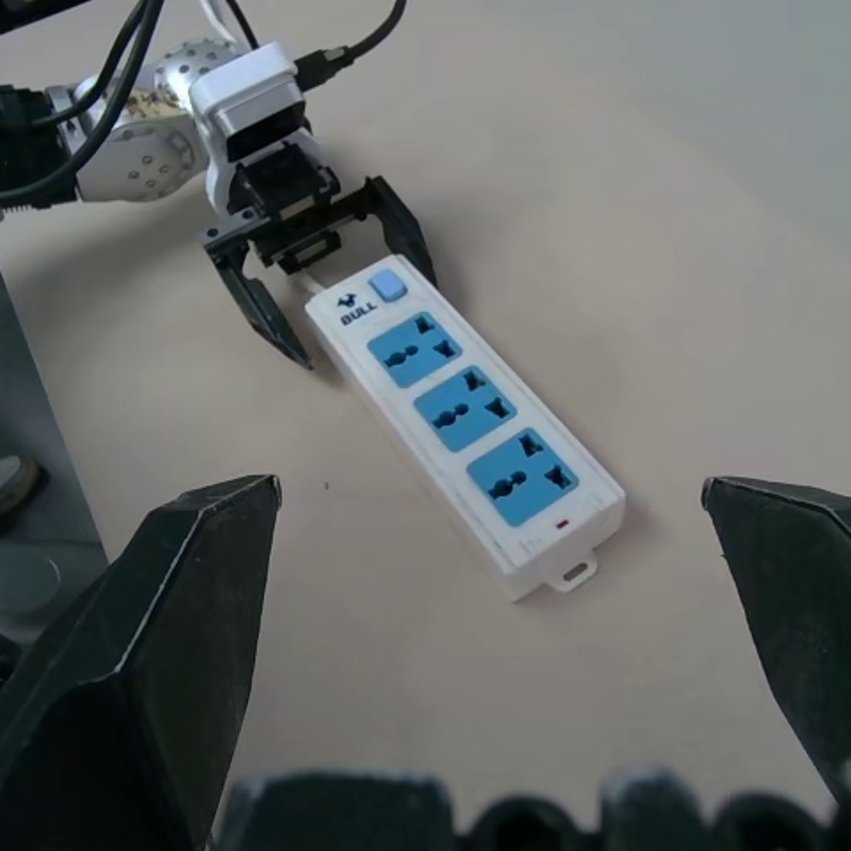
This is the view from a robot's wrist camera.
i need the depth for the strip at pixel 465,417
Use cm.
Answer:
roughly 28.8cm
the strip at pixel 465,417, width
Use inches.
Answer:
roughly 2.4in
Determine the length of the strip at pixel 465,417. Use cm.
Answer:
roughly 17.9cm
